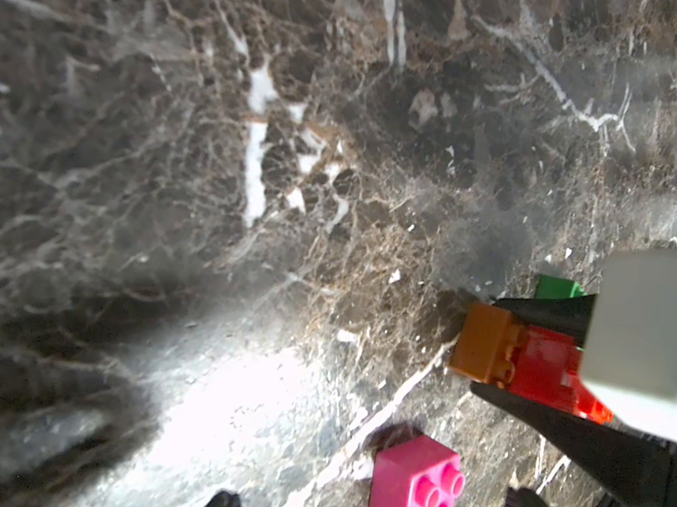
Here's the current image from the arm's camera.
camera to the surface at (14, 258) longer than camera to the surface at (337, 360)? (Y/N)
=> N
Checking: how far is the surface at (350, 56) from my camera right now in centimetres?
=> 13.3cm
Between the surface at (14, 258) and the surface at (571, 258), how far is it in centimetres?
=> 27.9cm
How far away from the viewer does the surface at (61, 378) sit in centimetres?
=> 9.5cm
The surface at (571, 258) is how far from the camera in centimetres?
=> 26.5cm
